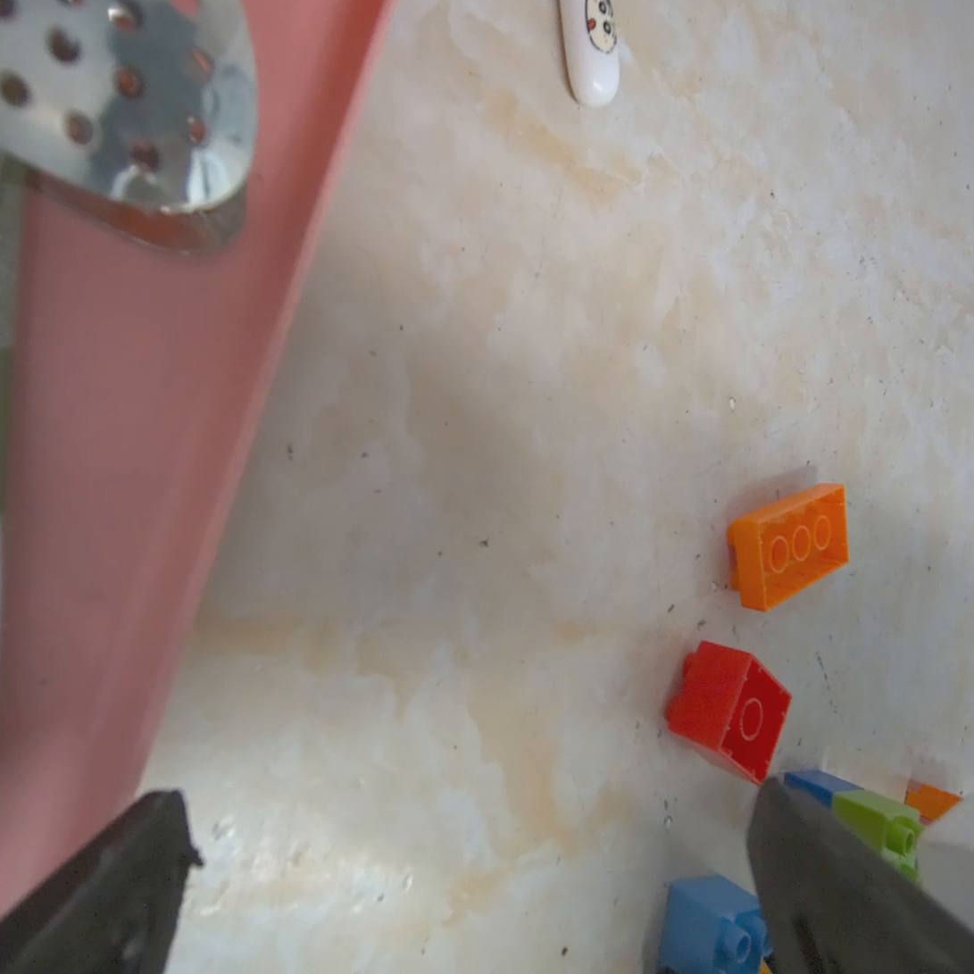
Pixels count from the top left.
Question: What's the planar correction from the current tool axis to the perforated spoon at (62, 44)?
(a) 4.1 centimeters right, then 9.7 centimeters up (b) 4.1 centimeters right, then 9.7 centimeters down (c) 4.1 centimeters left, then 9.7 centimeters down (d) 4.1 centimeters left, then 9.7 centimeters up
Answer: d

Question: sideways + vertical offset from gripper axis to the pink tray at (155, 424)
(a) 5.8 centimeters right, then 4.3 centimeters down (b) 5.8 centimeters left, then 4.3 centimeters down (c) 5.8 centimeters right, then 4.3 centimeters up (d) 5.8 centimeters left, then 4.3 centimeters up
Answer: d

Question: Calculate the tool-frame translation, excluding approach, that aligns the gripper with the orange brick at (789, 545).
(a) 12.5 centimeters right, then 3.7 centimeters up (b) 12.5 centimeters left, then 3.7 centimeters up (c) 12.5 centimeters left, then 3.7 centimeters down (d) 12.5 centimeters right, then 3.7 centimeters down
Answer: d

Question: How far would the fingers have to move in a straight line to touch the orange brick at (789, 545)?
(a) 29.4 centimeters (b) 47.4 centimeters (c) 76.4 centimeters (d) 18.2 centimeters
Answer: d

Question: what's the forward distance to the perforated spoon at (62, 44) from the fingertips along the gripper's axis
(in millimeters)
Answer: 12 millimeters

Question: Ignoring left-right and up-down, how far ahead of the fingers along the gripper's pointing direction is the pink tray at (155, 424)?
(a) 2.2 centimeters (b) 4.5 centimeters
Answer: b

